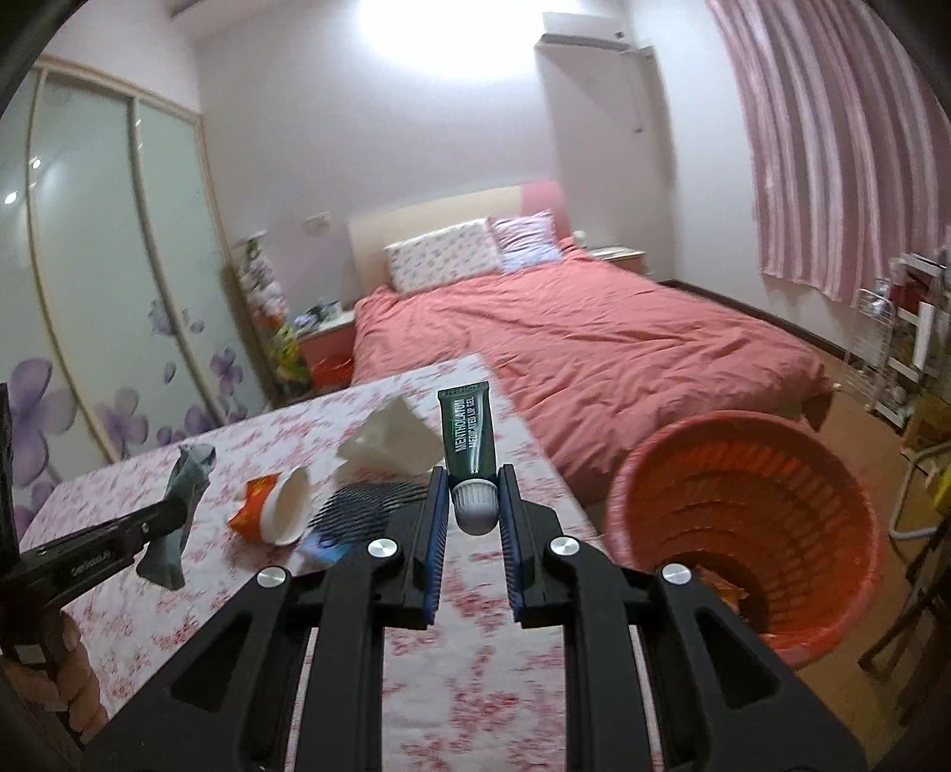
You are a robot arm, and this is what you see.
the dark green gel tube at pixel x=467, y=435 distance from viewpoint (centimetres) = 12.7
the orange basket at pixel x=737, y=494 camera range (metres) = 0.323
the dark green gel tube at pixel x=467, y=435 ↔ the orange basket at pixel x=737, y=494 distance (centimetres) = 36.9
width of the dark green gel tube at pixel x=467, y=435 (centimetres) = 1.6
